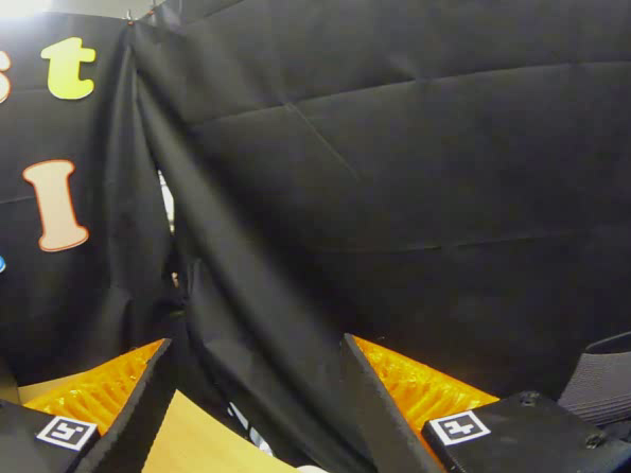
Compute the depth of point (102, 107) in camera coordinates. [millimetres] Approximately 877 millimetres.
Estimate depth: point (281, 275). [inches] Depth: 30.9 inches.
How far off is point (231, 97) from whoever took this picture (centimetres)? It's roughly 72.9 centimetres from the lens.
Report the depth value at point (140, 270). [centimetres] The depth is 96.4 centimetres.
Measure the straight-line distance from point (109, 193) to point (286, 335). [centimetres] Close to 74.0 centimetres.
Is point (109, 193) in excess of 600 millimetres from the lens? yes
